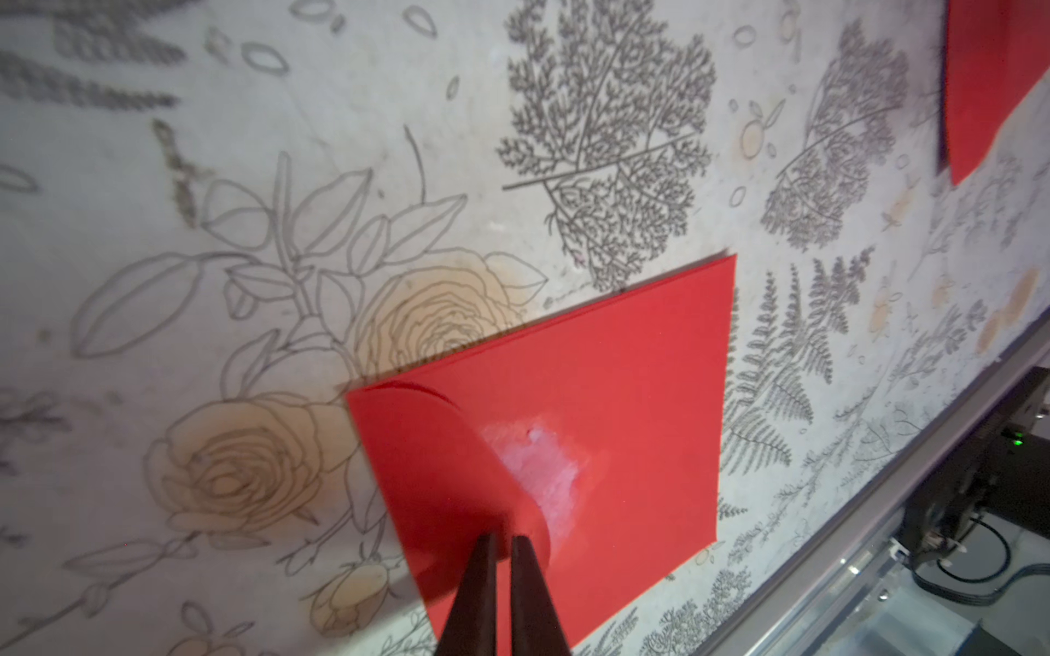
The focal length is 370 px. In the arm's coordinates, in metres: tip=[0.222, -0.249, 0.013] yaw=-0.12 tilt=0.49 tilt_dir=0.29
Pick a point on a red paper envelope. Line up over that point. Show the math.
Red paper envelope: at (552, 435)
Spot straight below the gripper: (510, 545)
Error right in the picture ≈ 0.012 m
Error up in the picture ≈ 0.027 m
Picture right, in the arm's axes = (cos(yaw), sin(yaw)) = (cos(-0.12), sin(-0.12)) = (0.993, -0.120)
Picture up, in the arm's axes = (-sin(yaw), cos(yaw)) = (0.120, 0.993)
Move = error right × picture right + error up × picture up = 0.012 × (0.993, -0.120) + 0.027 × (0.120, 0.993) = (0.015, 0.025) m
Goal = tip + move = (0.222, -0.249) + (0.015, 0.025) = (0.237, -0.224) m
Length of the move = √(0.015² + 0.025²) = 0.029 m
Lined up already (within 0.02 m)? 0.029 ≥ 0.02, so no
